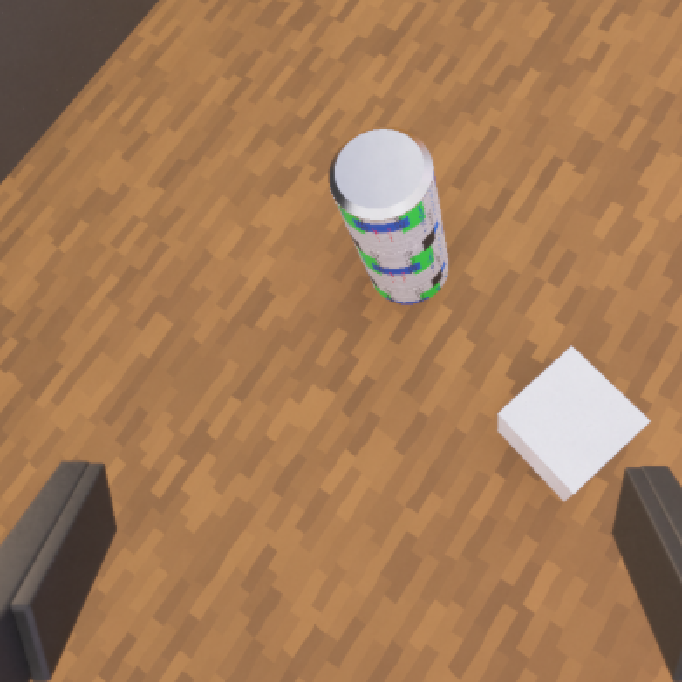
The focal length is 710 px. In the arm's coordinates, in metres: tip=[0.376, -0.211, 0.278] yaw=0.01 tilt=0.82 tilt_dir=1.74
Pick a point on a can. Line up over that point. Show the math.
Can: pixel (393, 211)
Spot straight below the gripper: (461, 540)
Offset right in the image ≈ -0.022 m
Offset up in the image ≈ 0.149 m
Image right, in the arm's axes = (cos(yaw), sin(yaw)) = (cos(0.01), sin(0.01)) = (1.000, 0.010)
Image up, in the arm's axes = (-sin(yaw), cos(yaw)) = (-0.010, 1.000)
Move = offset right × image right + offset up × image up = -0.022 × (1.000, 0.010) + 0.149 × (-0.010, 1.000) = (-0.023, 0.149) m
Target = tip + move = (0.376, -0.211) + (-0.023, 0.149) = (0.353, -0.062) m
Length of the move = √((-0.023)² + 0.149²) = 0.151 m
Lined up already (within 0.02 m)? 0.151 ≥ 0.02, so no
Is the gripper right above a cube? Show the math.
Cube: pixel (569, 422)
Spot straight below the gripper: (461, 540)
Offset right in the image ≈ 0.062 m
Offset up in the image ≈ 0.057 m
Image right, in the arm's axes = (cos(yaw), sin(yaw)) = (cos(0.01), sin(0.01)) = (1.000, 0.010)
Image up, in the arm's axes = (-sin(yaw), cos(yaw)) = (-0.010, 1.000)
Move = offset right × image right + offset up × image up = 0.062 × (1.000, 0.010) + 0.057 × (-0.010, 1.000) = (0.061, 0.058) m
Target = tip + move = (0.376, -0.211) + (0.061, 0.058) = (0.437, -0.153) m
Length of the move = √(0.061² + 0.058²) = 0.084 m
Lined up (within 0.02 m)? 0.084 ≥ 0.02, so no
